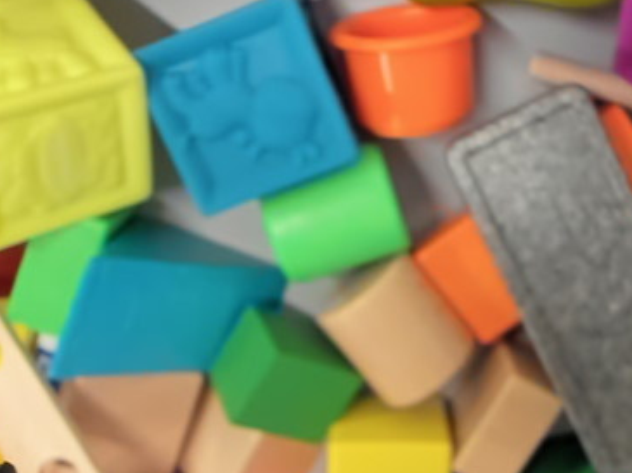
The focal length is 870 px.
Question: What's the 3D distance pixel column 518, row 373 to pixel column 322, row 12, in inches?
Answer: Approximately 5.8 inches

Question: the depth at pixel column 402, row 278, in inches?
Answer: Approximately 12.1 inches

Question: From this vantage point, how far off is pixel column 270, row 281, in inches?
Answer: Approximately 13.4 inches

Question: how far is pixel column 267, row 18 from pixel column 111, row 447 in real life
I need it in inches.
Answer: Approximately 6.7 inches

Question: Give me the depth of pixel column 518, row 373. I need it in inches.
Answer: Approximately 12.2 inches

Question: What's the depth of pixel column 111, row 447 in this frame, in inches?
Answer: Approximately 13.2 inches

